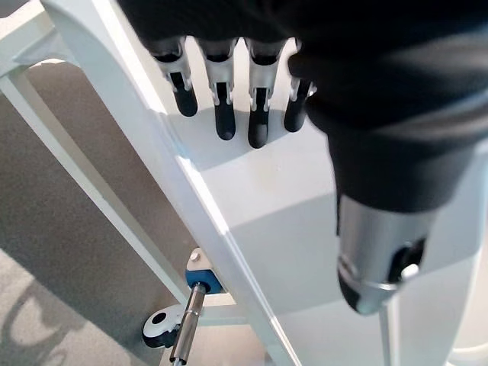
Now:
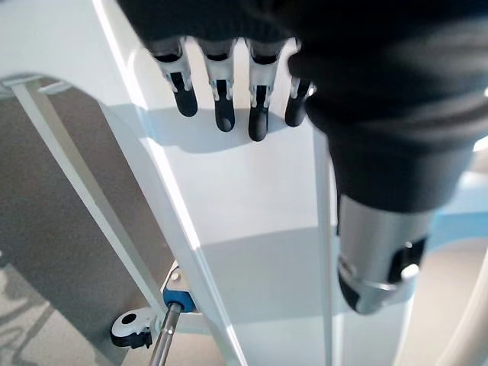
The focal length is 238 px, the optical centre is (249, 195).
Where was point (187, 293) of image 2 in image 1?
[210, 270]
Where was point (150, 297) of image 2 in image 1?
[178, 293]
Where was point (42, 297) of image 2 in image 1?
[65, 305]
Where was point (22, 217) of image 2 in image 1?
[34, 224]
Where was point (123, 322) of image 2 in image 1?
[154, 322]
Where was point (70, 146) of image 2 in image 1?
[68, 140]
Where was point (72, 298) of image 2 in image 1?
[97, 303]
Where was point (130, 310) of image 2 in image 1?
[159, 310]
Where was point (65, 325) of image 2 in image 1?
[94, 331]
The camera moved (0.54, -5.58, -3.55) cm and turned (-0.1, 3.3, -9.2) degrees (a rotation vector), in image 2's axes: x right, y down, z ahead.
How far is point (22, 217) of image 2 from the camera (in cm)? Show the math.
Same point in image 1: (34, 224)
Lens distortion: small
Corrected for the turn = (34, 224) rotated by (0.1, -3.3, 9.2) degrees = (6, 187)
Disparity in y = 187 - 217 = -30 px
Pixels from centre = 187 - 195 = -8 px
Depth = (focal length * move down - pixels from centre * move ahead) / disparity = (238 * (-5.58) - (-8) * (-3.55)) / (-30) = (-1328.04 - 28.4) / (-30) = -1356.44 / (-30) = 45.2 cm
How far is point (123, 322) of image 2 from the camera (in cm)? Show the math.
Same point in image 1: (154, 322)
Lens distortion: small
Corrected for the turn = (154, 322) rotated by (0.1, -3.3, 9.2) degrees = (118, 307)
Disparity in y = 307 - 322 = -15 px
Pixels from centre = 307 - 195 = 112 px
Depth = (focal length * move down - pixels from centre * move ahead) / disparity = (238 * (-5.58) - 112 * (-3.55)) / (-15) = (-1328.04 - (-397.6)) / (-15) = -930.44 / (-15) = 62.0 cm
